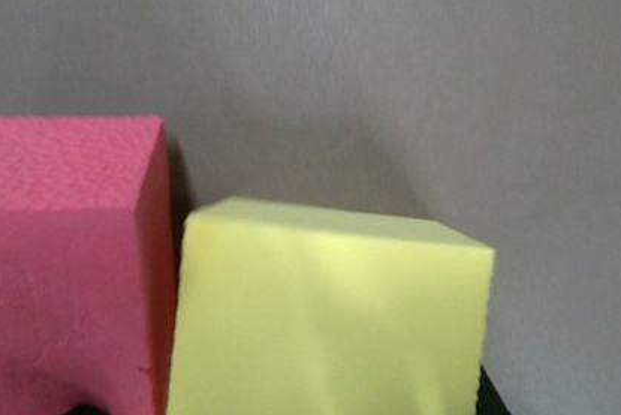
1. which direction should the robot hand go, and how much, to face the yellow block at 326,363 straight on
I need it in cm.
right by 1.3 cm / up by 2.8 cm
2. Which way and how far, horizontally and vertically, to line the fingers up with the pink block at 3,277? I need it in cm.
left by 5.0 cm / up by 4.6 cm
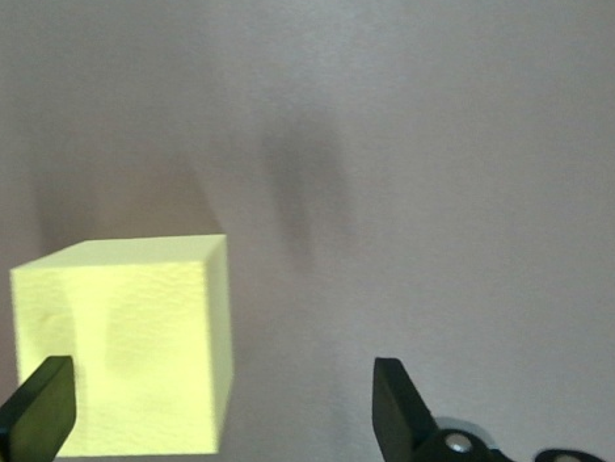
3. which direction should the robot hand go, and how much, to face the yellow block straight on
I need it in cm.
left by 2.6 cm / up by 3.0 cm
